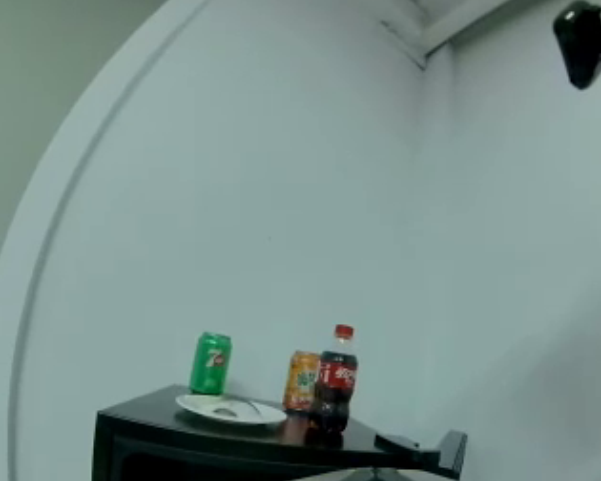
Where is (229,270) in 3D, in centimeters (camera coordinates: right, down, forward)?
(-16.8, 6.6, 69.9)

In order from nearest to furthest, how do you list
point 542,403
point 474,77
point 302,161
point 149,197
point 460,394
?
point 542,403 → point 460,394 → point 149,197 → point 302,161 → point 474,77

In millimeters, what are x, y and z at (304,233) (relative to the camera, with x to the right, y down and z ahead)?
(10, -19, 812)

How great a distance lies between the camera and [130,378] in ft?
1.763

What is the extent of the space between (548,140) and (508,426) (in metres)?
0.813

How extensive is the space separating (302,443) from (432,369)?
21.74 inches

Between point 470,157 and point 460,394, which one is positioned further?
point 470,157

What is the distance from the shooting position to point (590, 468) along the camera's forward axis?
236 millimetres

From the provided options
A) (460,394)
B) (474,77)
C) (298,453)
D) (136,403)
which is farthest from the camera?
(474,77)

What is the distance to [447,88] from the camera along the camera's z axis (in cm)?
117.1

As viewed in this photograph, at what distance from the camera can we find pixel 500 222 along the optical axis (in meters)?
0.697

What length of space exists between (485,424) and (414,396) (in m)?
0.229

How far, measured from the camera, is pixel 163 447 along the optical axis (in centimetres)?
23.7

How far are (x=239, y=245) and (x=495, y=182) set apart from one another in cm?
75.1

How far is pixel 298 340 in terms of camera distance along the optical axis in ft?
2.324

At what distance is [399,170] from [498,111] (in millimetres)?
419

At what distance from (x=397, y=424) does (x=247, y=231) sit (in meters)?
0.673

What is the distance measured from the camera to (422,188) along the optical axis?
1.018 m

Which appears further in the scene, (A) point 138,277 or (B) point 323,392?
(A) point 138,277

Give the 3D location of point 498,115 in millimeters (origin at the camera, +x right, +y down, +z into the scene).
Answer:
(650, -484, 877)

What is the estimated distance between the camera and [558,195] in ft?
1.919

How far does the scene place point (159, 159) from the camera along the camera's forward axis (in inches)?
28.16

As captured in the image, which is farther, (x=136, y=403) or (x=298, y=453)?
(x=136, y=403)
